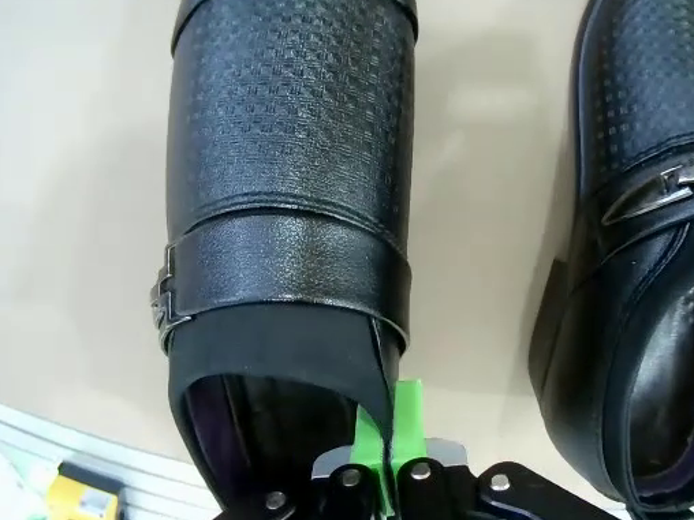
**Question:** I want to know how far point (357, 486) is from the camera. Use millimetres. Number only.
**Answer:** 103

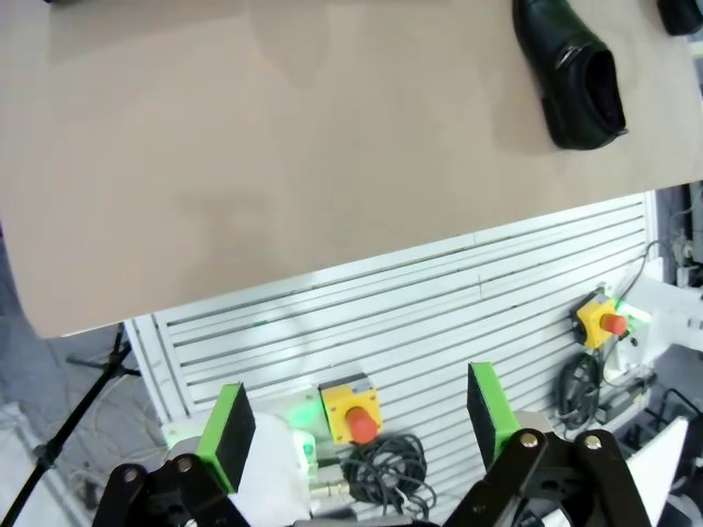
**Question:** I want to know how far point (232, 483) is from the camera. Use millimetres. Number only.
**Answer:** 108

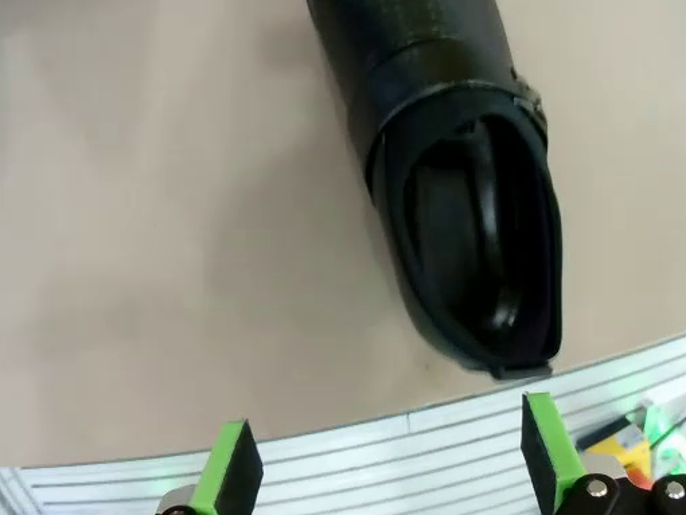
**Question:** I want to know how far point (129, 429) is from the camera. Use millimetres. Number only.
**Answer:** 292

